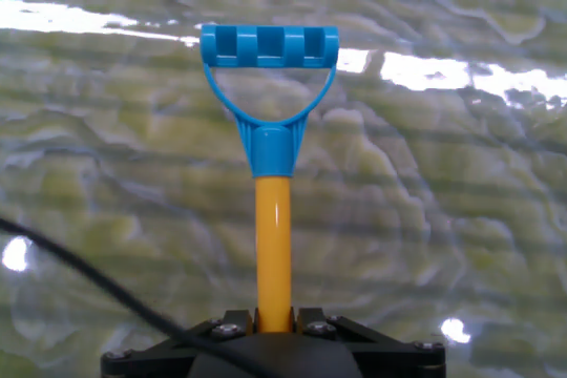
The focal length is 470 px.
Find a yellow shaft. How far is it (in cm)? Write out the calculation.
Pixel: (273, 190)
Edges: (257, 254), (290, 254)
Size in the image = 290 − 257 = 33 px
Physical size ≈ 1.1 cm
Depth = focal length × physical size ÷ size in the image = 470 × 1.1 ÷ 33 = 15.7 cm
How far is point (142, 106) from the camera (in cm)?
37.3
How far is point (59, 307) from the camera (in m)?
0.333
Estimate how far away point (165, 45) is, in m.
0.387
